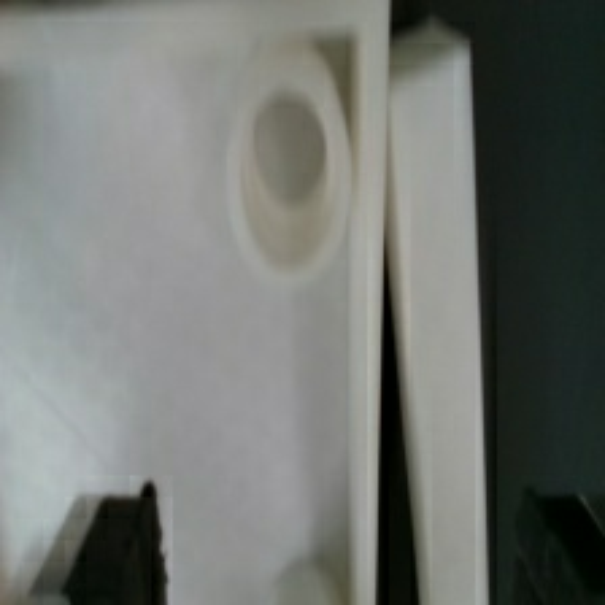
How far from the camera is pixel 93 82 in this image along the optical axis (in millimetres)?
129

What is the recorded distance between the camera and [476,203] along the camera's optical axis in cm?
14.7

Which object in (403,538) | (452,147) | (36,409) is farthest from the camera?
(403,538)

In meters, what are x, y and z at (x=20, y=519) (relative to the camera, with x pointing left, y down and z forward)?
(0.114, 0.050, 0.169)

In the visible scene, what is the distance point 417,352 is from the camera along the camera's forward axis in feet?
0.43

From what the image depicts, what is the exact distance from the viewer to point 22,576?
6.92 inches

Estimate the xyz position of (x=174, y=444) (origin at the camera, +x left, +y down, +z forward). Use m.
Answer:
(0.051, 0.032, 0.164)

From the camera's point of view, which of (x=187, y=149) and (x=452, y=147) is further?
(x=187, y=149)

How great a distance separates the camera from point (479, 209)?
0.486ft

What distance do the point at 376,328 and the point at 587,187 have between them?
3.24 inches

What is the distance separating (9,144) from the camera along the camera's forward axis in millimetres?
132

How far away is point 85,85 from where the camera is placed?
0.423 ft

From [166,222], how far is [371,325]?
0.229 feet

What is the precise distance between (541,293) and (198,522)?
5.58 inches

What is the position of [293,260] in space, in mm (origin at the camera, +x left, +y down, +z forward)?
(4, -6, 120)

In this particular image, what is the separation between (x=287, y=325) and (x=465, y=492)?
69mm

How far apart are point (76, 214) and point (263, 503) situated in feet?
0.30

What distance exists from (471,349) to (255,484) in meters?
0.09

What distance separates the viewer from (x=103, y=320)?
14.9cm

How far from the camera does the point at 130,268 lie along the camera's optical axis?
145mm

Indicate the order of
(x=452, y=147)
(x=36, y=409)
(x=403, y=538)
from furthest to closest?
(x=403, y=538) → (x=36, y=409) → (x=452, y=147)

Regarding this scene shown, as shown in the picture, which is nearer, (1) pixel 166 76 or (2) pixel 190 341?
(1) pixel 166 76

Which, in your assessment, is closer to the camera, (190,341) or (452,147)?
(452,147)
